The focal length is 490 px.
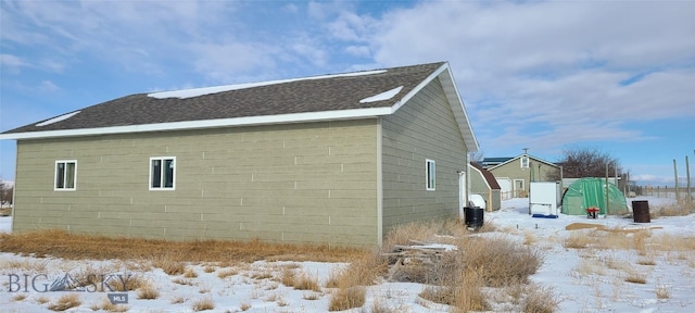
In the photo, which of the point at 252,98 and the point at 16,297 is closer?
the point at 16,297

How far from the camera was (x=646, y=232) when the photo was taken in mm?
15539

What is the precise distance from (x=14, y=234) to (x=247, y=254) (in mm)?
9370

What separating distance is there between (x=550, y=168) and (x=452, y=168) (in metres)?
38.9

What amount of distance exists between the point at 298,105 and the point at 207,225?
4.07 meters

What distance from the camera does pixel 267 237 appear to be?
490 inches

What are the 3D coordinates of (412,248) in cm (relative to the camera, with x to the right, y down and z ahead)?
(111, 157, 839)

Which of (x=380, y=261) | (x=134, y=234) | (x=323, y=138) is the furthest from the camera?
(x=134, y=234)

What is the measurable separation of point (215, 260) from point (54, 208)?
8238mm

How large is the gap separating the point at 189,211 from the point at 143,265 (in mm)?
4402

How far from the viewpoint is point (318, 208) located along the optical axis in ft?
39.1

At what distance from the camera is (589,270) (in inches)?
340

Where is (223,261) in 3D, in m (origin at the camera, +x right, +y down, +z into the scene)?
(-2.56, 2.16, 10.09)

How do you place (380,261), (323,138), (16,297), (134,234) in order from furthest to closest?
(134,234)
(323,138)
(380,261)
(16,297)

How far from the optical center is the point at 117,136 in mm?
14680

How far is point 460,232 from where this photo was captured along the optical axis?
467 inches

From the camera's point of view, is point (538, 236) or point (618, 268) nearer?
point (618, 268)

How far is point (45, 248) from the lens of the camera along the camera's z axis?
12.8 m

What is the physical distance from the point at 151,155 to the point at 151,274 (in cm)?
640

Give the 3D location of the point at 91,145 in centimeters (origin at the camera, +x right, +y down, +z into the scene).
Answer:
(-785, -35, 1506)

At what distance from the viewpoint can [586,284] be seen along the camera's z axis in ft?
25.1

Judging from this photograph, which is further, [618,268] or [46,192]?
[46,192]

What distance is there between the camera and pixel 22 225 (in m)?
15.8
